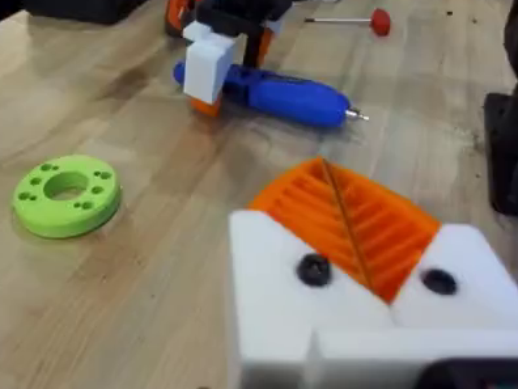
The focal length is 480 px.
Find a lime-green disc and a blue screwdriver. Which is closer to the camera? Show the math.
Lime-green disc: pixel (64, 199), depth ≈ 41.8 cm
Blue screwdriver: pixel (297, 100), depth ≈ 48.5 cm
Comparison: 41.8 < 48.5
Answer: lime-green disc
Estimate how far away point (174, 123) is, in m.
0.515
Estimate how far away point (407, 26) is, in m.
0.712
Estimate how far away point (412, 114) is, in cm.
52.3
